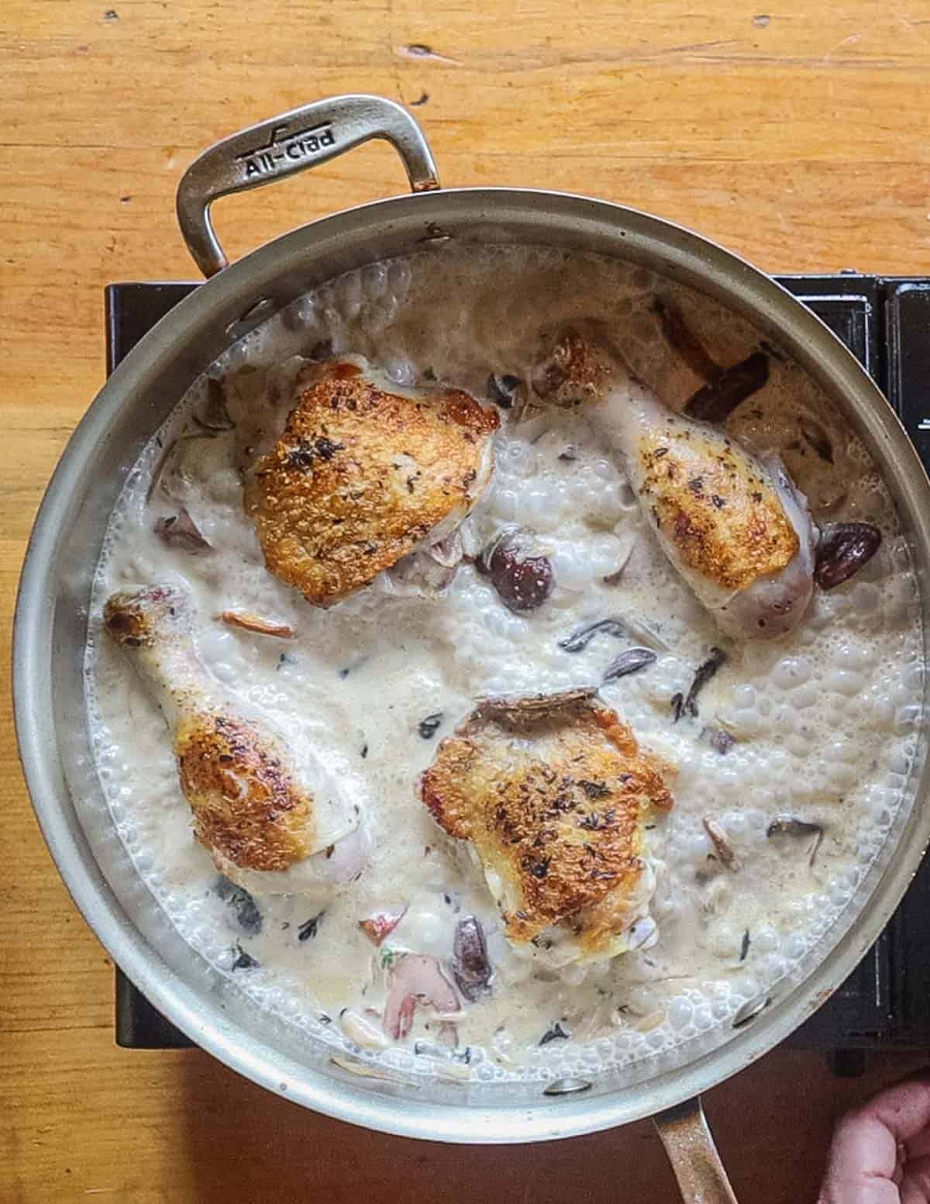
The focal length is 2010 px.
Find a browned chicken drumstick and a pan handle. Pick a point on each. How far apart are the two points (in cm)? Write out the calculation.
Browned chicken drumstick: pixel (236, 761), depth ~ 70.1 cm
Pan handle: pixel (290, 158), depth ~ 67.3 cm
Offset across the image ~ 20.5 cm
Depth offset = 70.1 - 67.3 = 2.8 cm
Straight-line distance = sqrt(offset across the image**2 + depth offset**2) = sqrt(20.5**2 + 2.8**2) = 20.7 cm
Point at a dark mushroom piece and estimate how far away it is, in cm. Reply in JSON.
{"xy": [729, 389], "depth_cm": 72.5}
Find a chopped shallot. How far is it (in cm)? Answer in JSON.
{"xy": [415, 991], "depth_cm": 72.5}
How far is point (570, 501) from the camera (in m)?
0.736
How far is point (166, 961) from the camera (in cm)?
72.2
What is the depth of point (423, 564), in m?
0.717
